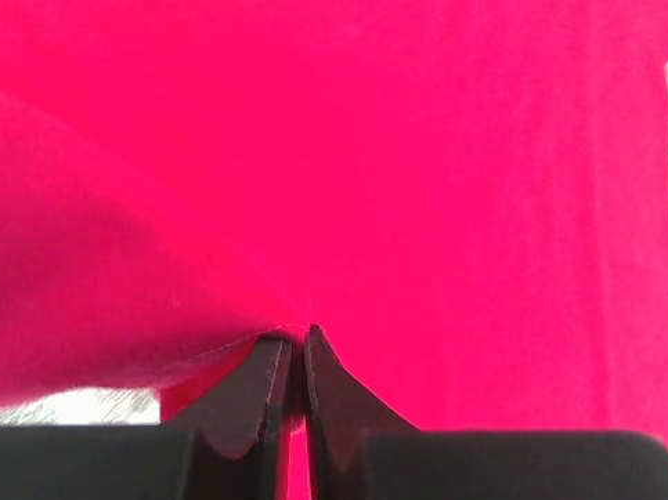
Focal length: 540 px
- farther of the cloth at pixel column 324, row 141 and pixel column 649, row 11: pixel column 649, row 11
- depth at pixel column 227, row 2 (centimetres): 23.3
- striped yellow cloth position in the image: No striped yellow cloth in view.
